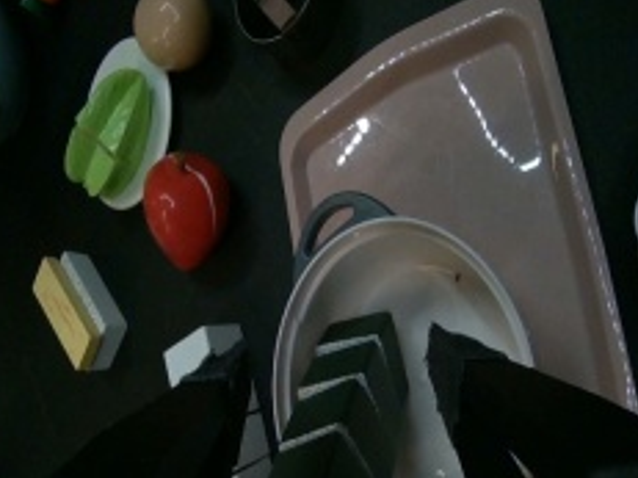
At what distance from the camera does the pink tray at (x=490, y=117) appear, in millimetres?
224 mm.
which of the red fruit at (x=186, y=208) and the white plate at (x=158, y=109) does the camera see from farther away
The white plate.
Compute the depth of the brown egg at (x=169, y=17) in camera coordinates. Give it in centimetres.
28.4 cm.
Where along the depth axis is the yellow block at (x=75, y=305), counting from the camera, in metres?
0.338 m.
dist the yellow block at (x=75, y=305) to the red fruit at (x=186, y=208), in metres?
0.136 m.
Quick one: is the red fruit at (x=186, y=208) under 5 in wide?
Yes.
